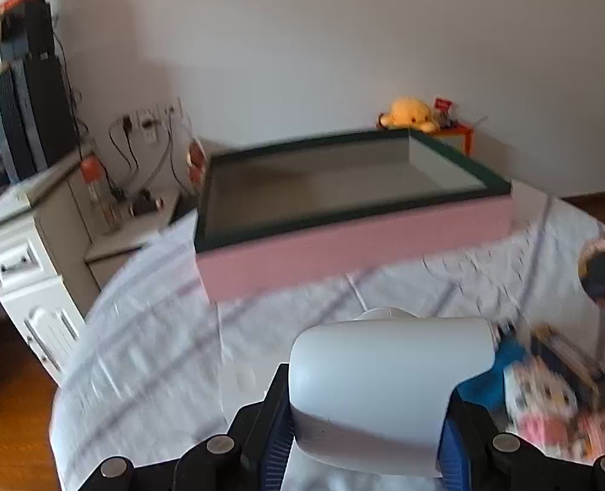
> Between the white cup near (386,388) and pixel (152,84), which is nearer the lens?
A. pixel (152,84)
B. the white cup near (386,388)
B
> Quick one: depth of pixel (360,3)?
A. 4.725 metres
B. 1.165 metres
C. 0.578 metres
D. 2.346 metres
B
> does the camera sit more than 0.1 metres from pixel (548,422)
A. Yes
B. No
A
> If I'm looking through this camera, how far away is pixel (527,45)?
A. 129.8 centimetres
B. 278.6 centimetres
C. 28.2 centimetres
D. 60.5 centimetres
A
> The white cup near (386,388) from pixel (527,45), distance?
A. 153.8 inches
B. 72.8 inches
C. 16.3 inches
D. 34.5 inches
B
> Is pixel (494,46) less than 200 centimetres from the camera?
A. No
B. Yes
B
